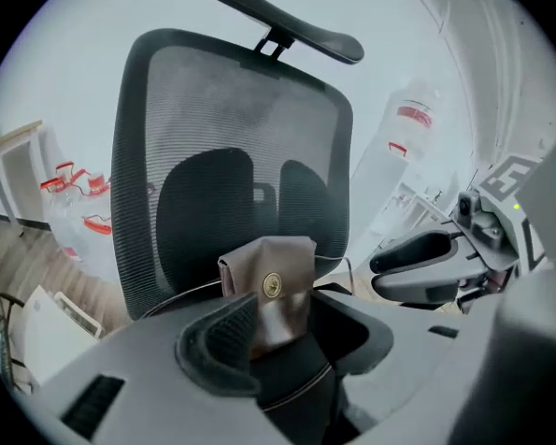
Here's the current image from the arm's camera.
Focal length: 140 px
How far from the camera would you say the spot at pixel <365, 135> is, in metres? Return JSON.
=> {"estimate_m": 0.615}
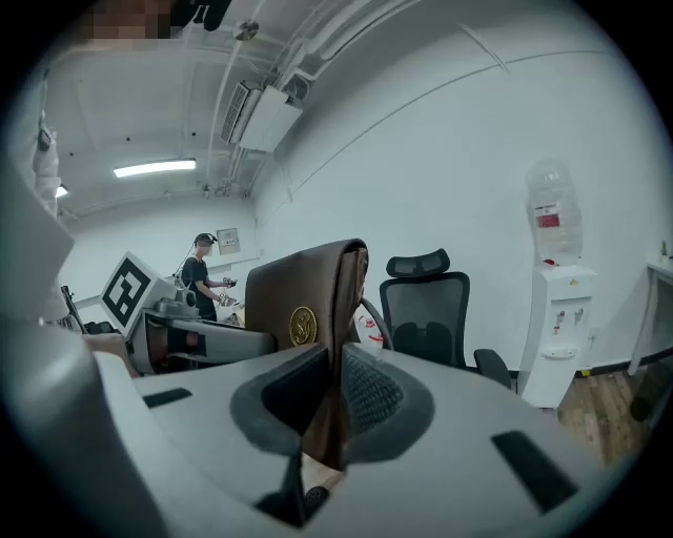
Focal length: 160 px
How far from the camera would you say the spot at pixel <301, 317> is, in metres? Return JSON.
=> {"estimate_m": 0.126}
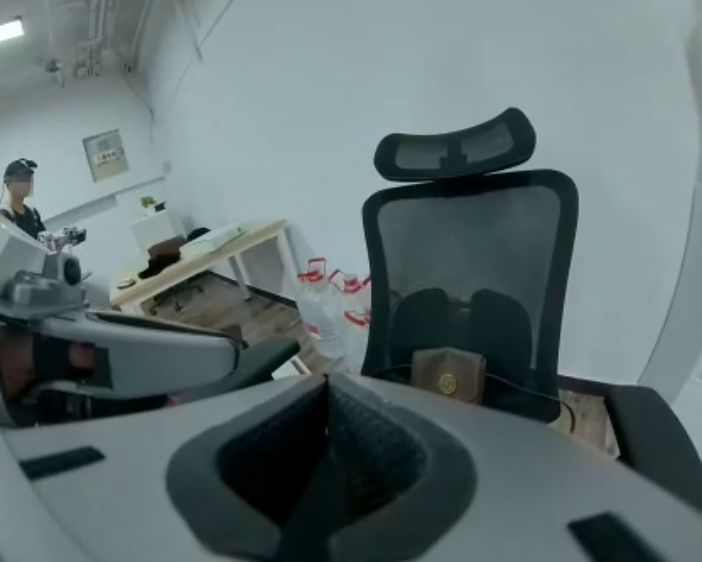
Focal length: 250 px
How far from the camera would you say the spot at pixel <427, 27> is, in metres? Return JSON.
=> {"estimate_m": 0.564}
